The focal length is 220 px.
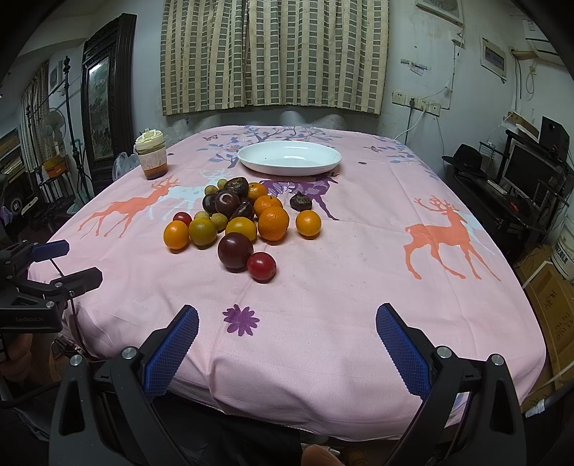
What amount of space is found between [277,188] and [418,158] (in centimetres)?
53.3

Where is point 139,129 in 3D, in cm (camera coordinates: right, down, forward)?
(-121.2, -93.5, 130.7)

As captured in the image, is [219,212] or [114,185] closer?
[219,212]

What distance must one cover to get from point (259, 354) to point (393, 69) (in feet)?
4.910

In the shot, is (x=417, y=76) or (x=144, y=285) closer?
(x=144, y=285)

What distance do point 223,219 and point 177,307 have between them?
0.150 metres

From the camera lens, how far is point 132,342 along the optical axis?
6.13 inches

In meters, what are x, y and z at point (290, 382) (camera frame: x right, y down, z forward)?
(0.001, 0.103, 0.142)

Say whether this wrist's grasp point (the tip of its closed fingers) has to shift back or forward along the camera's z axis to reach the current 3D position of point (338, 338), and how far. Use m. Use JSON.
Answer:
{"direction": "forward", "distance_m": 0.044}

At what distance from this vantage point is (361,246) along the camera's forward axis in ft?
0.936

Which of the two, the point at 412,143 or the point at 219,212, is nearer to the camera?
the point at 219,212

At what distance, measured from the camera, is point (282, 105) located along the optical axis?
1.156 m

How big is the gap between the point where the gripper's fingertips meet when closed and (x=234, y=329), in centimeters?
7.5

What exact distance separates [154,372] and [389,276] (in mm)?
247

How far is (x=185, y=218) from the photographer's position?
0.300 m

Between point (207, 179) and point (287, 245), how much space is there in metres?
0.292

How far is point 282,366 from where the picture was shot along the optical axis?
0.497 feet

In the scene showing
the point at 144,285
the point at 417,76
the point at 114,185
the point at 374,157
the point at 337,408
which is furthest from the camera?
the point at 417,76

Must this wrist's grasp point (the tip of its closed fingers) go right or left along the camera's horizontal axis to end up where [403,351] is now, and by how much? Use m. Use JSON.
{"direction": "right", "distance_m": 0.047}

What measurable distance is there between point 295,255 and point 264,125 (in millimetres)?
1252

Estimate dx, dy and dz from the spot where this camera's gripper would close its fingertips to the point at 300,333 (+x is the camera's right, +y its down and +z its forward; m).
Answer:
(0.009, 0.039, 0.048)

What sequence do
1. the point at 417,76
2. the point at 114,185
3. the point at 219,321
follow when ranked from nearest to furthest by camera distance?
the point at 219,321 → the point at 114,185 → the point at 417,76

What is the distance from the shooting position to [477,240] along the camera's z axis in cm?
28.6

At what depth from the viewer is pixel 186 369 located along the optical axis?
0.484 feet

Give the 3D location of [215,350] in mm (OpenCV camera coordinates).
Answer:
(-59, 86, 158)

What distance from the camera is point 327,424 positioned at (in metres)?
0.130

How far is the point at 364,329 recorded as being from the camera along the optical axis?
0.593 feet
